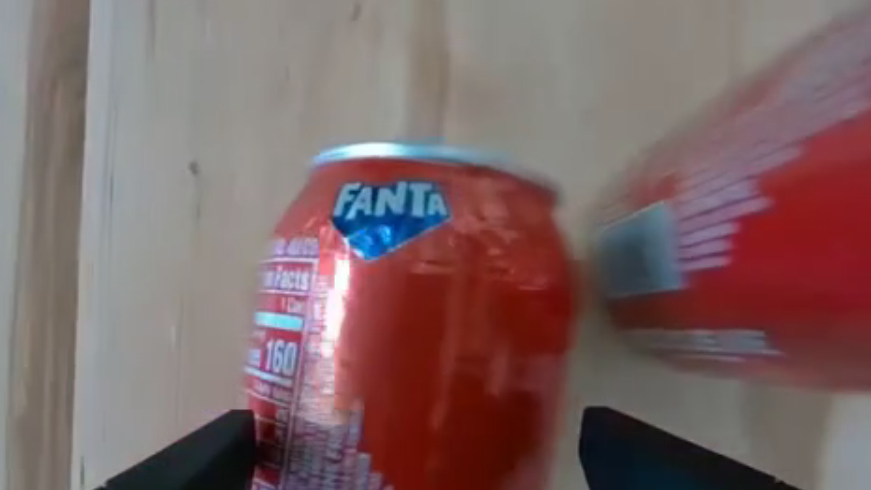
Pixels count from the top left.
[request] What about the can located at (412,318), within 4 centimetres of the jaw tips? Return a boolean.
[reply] true
